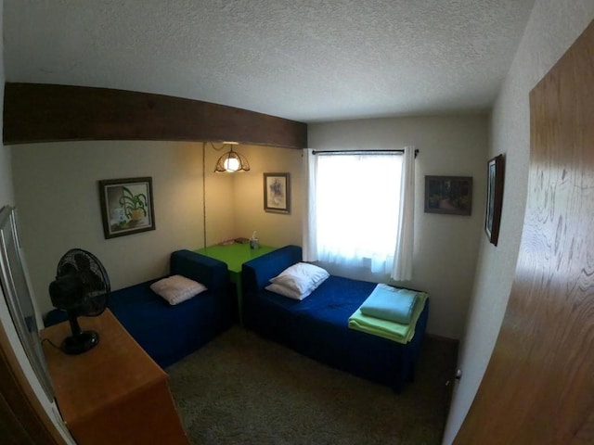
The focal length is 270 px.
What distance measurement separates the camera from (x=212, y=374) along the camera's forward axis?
2494mm

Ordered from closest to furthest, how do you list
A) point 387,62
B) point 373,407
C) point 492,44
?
point 492,44
point 387,62
point 373,407

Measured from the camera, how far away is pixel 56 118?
4.48 ft

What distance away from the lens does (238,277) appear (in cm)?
313

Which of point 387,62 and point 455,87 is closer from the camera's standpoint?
point 387,62

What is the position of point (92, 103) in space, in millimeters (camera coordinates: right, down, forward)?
(-1099, -641, 1449)

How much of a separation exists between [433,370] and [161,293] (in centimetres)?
277

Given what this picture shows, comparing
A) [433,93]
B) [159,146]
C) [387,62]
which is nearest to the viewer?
[387,62]

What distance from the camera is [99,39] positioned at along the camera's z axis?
3.10 ft

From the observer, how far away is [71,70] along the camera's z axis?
3.97 feet

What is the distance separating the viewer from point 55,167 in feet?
8.30

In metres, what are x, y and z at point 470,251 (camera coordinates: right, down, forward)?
(1.67, 0.28, 2.61)

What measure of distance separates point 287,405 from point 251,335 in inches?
40.2

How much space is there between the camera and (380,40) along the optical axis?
3.30ft

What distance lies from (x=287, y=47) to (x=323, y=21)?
233 millimetres

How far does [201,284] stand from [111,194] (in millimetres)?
1359

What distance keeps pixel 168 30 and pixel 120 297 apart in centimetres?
284

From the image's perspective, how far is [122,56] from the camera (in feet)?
3.58

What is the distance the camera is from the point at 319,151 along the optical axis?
125 inches

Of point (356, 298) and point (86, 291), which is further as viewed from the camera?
point (356, 298)

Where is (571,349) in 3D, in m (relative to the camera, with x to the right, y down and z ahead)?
(0.44, 0.20, 0.43)

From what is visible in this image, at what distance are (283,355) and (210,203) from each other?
228 cm

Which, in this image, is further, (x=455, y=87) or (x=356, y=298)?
(x=356, y=298)
